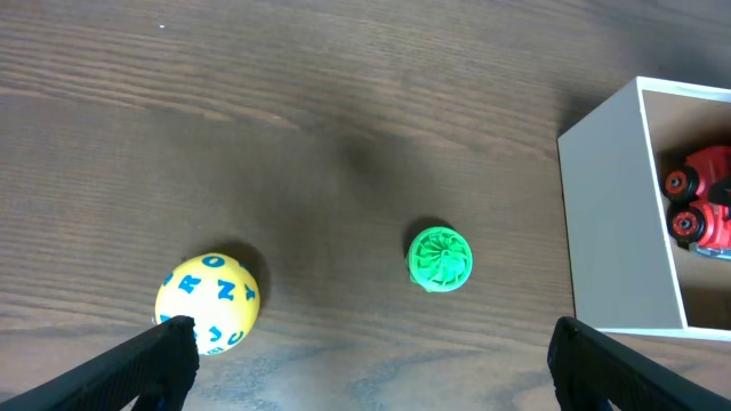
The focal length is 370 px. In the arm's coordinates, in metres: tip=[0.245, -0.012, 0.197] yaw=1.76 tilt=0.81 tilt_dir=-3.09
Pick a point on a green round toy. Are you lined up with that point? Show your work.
Green round toy: at (440, 255)
Spot straight below the gripper: (328, 337)
Gap right in the picture ≈ 0.084 m
Gap up in the picture ≈ 0.062 m
Picture right, in the arm's axes = (cos(yaw), sin(yaw)) = (cos(1.76), sin(1.76)) = (-0.188, 0.982)
Picture up, in the arm's axes = (-sin(yaw), cos(yaw)) = (-0.982, -0.188)
Move = gap right × picture right + gap up × picture up = 0.084 × (-0.188, 0.982) + 0.062 × (-0.982, -0.188) = (-0.077, 0.071) m
New position = tip + move = (0.245, -0.012) + (-0.077, 0.071) = (0.168, 0.059) m
Length of the move = √((-0.077)² + 0.071²) = 0.105 m
Lined up (within 0.02 m)? 0.105 ≥ 0.02, so no
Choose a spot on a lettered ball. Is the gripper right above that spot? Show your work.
Lettered ball: at (209, 290)
Spot straight below the gripper: (328, 337)
Gap right in the picture ≈ -0.078 m
Gap up in the picture ≈ 0.027 m
Picture right, in the arm's axes = (cos(yaw), sin(yaw)) = (cos(1.76), sin(1.76)) = (-0.188, 0.982)
Picture up, in the arm's axes = (-sin(yaw), cos(yaw)) = (-0.982, -0.188)
Move = gap right × picture right + gap up × picture up = -0.078 × (-0.188, 0.982) + 0.027 × (-0.982, -0.188) = (-0.012, -0.082) m
New position = tip + move = (0.245, -0.012) + (-0.012, -0.082) = (0.233, -0.094) m
Length of the move = √((-0.012)² + (-0.082)²) = 0.083 m
Lined up (within 0.02 m)? 0.083 ≥ 0.02, so no
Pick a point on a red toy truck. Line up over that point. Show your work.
Red toy truck: at (697, 184)
Spot straight below the gripper: (328, 337)
Gap right in the picture ≈ 0.332 m
Gap up in the picture ≈ 0.135 m
Picture right, in the arm's axes = (cos(yaw), sin(yaw)) = (cos(1.76), sin(1.76)) = (-0.188, 0.982)
Picture up, in the arm's axes = (-sin(yaw), cos(yaw)) = (-0.982, -0.188)
Move = gap right × picture right + gap up × picture up = 0.332 × (-0.188, 0.982) + 0.135 × (-0.982, -0.188) = (-0.195, 0.301) m
New position = tip + move = (0.245, -0.012) + (-0.195, 0.301) = (0.050, 0.289) m
Length of the move = √((-0.195)² + 0.301²) = 0.359 m
Lined up before moving (within 0.02 m)? 0.359 ≥ 0.02, so no
